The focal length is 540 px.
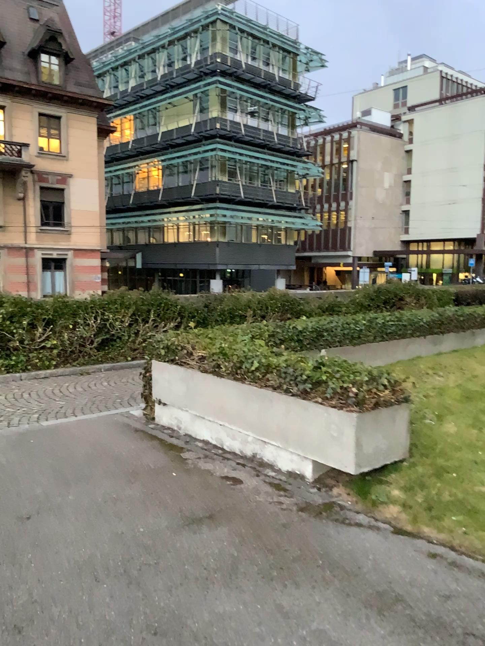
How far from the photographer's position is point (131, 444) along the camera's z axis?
486 centimetres

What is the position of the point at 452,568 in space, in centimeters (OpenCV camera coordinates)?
(106, 127, 271)

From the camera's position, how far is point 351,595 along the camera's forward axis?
249 cm

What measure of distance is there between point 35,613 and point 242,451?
2383 millimetres

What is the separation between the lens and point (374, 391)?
3812 millimetres

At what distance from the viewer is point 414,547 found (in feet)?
9.59

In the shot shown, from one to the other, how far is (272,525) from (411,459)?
133cm

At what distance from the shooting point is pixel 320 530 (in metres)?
3.16

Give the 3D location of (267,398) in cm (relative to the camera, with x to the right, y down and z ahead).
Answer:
(21, 66, 427)

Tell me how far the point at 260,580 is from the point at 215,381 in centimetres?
230

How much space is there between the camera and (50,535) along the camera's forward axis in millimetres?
3141

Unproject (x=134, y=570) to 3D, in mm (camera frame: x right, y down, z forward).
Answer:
(-552, 1306, 2752)

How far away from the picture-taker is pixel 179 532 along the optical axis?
3158mm

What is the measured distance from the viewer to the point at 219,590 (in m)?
2.57

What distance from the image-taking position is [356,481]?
378 centimetres
